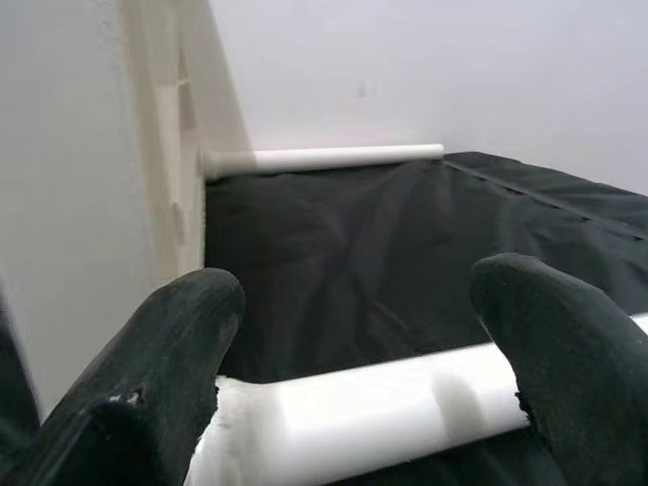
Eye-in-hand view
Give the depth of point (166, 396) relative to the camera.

0.062 meters.

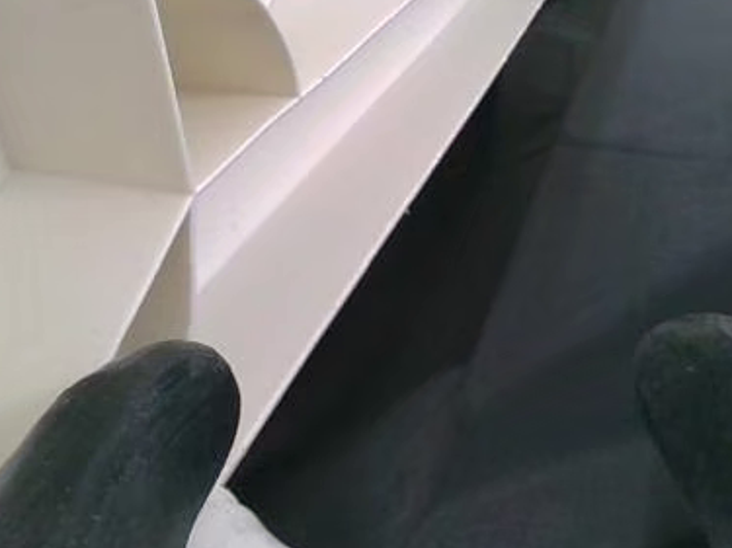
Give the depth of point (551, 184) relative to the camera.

0.263 meters.

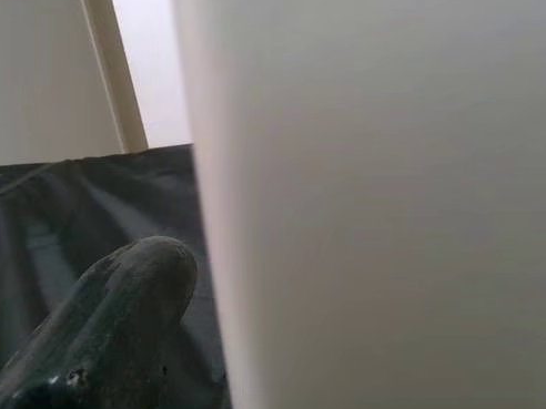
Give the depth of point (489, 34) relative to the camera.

0.065 meters.

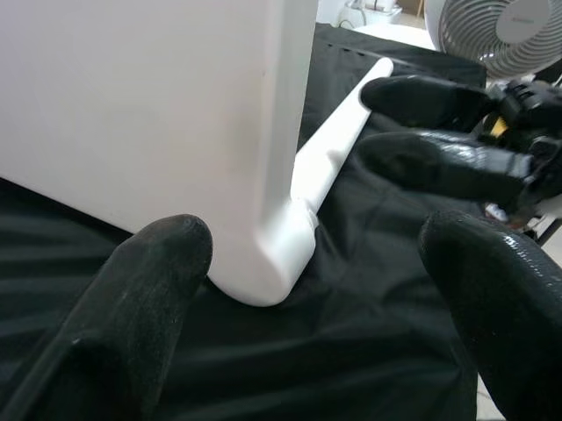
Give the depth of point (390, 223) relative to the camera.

0.259 meters.

